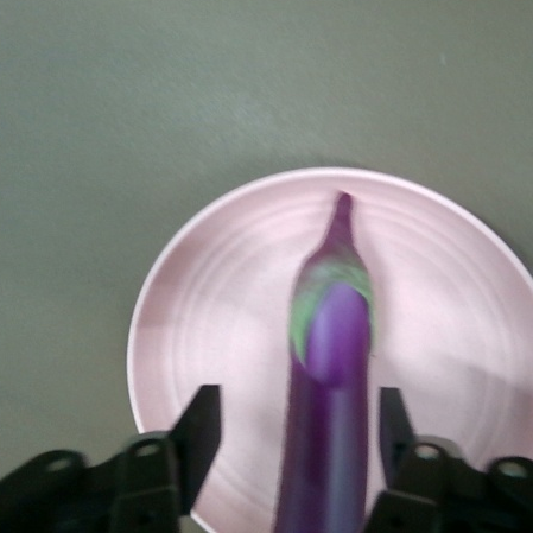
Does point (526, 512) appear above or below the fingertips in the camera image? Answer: below
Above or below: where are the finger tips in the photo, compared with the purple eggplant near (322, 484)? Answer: above
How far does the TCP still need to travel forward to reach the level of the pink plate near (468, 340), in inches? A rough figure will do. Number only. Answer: 2
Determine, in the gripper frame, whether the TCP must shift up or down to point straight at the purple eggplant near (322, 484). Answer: down
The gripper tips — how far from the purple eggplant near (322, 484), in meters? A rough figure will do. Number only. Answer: 0.03
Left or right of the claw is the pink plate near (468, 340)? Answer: right
